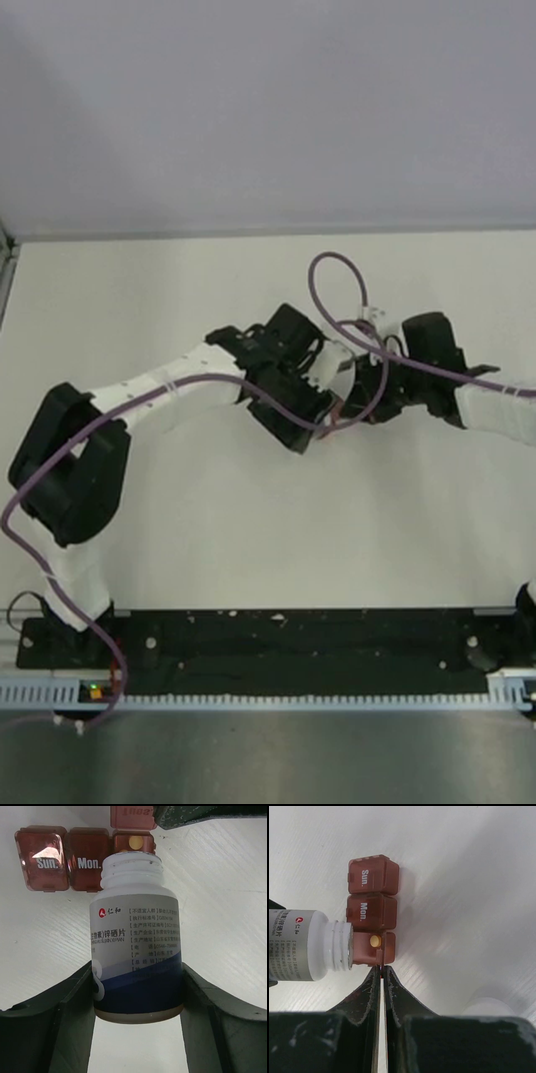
Can you tell how far the point at (x=486, y=906) is from the camera, in centimeters? 16.0 cm
The white desk at (x=477, y=873) or the point at (x=423, y=1007), which one's closer? the point at (x=423, y=1007)
How much is the distance from the point at (x=341, y=905) to the dark red-brown plastic three-cell strip at (x=371, y=911), in centimeters? 5.3 cm
Can you tell me which is farther away, the dark red-brown plastic three-cell strip at (x=371, y=911) or the point at (x=281, y=999)? the point at (x=281, y=999)
Is the distance from the camera to the point at (x=432, y=903) greater than the distance to the point at (x=336, y=884)? Yes or no? no
The point at (x=386, y=855) — depth, in centimeters? 18.9 cm
The point at (x=341, y=905) — depth, in centimeters? 20.9 cm
